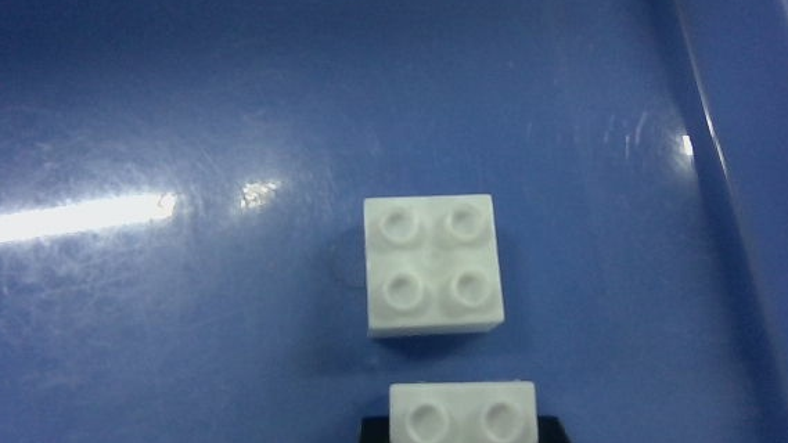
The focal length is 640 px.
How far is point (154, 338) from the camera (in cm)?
16.4
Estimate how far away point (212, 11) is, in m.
0.19
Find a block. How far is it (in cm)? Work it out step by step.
Pixel: (430, 245)
Opposite edges: (431, 197), (436, 333)
Span in the image = sqrt((436 - 431)**2 + (333 - 197)**2) = 136 px
Real span ~ 3.3 cm
Depth = focal length * real span / span in the image = 640 * 3.3 / 136 = 15.5 cm
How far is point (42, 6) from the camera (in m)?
0.19
